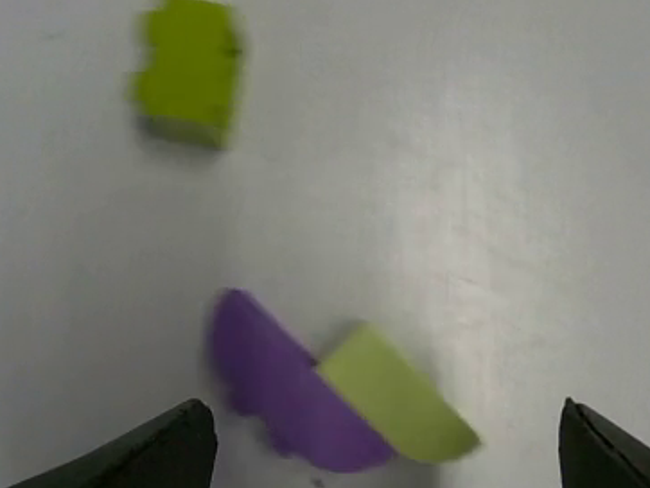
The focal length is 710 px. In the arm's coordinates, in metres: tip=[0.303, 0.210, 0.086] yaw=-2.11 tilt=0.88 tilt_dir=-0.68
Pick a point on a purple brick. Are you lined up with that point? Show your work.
Purple brick: pixel (277, 381)
Going straight down, the gripper lands at: (367, 399)
Offset right in the image ~ -0.023 m
Offset up in the image ~ 0.005 m
Image right, in the arm's axes = (cos(yaw), sin(yaw)) = (cos(-2.11), sin(-2.11)) = (-0.513, -0.858)
Image up, in the arm's axes = (-sin(yaw), cos(yaw)) = (0.858, -0.513)
Move = offset right * image right + offset up * image up = -0.023 * (-0.513, -0.858) + 0.005 * (0.858, -0.513) = (0.016, 0.017) m
New position = tip + move = (0.303, 0.210) + (0.016, 0.017) = (0.319, 0.227) m
Length of the move = sqrt(0.016**2 + 0.017**2) = 0.023 m
Lined up (within 0.02 m)? 0.023 >= 0.02, so no
